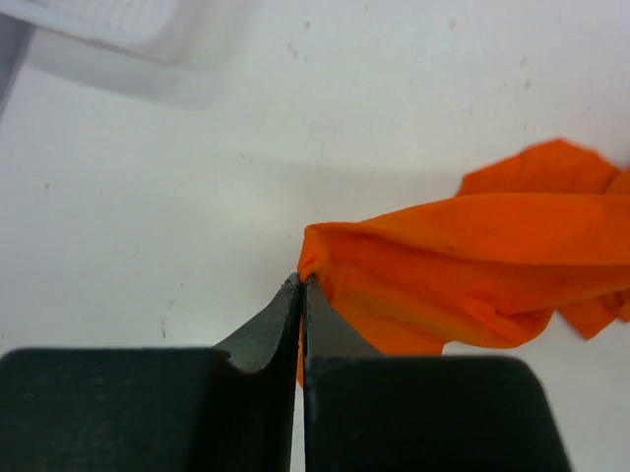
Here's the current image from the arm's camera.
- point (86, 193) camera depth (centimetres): 42.3
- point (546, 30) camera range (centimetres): 42.4
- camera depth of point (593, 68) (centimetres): 41.8
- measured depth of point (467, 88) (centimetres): 42.0
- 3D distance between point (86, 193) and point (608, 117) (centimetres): 57.9
